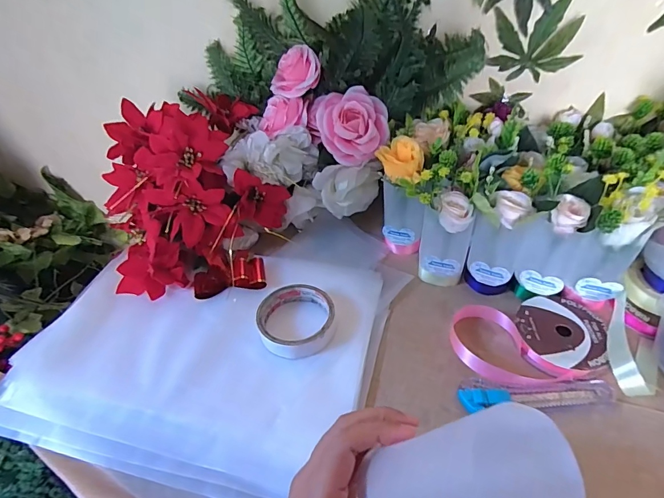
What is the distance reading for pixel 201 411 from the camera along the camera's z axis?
0.385m

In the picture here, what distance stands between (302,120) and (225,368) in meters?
0.341

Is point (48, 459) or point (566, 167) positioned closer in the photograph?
point (566, 167)

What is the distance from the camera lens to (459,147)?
0.499 meters

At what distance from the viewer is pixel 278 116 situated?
1.833ft

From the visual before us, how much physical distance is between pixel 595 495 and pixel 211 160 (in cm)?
52.1

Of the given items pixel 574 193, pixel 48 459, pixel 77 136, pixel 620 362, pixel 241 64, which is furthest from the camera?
pixel 77 136

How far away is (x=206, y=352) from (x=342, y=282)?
0.182 m

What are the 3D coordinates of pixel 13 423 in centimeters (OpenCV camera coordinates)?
(-31.8, 17.4, 39.8)

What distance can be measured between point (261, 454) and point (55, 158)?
102.1 cm

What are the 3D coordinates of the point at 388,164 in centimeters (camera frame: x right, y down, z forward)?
(6.9, -10.2, 48.5)

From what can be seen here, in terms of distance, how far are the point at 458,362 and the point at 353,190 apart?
25.1 centimetres

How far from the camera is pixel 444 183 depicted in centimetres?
47.8

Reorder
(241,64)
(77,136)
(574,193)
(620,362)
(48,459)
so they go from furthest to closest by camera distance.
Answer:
(77,136), (241,64), (48,459), (574,193), (620,362)

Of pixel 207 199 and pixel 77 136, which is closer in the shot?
pixel 207 199

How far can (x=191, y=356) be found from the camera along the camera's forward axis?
43.8 cm

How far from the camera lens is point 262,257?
1.760 ft

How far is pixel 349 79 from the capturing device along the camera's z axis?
0.535 metres

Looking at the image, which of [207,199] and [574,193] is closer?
[574,193]

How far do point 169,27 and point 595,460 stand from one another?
4.038 feet

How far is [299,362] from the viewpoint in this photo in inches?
16.64

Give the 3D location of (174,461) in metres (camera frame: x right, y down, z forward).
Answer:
(-0.143, 0.193, 0.364)

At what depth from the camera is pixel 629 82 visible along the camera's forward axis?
49.0cm
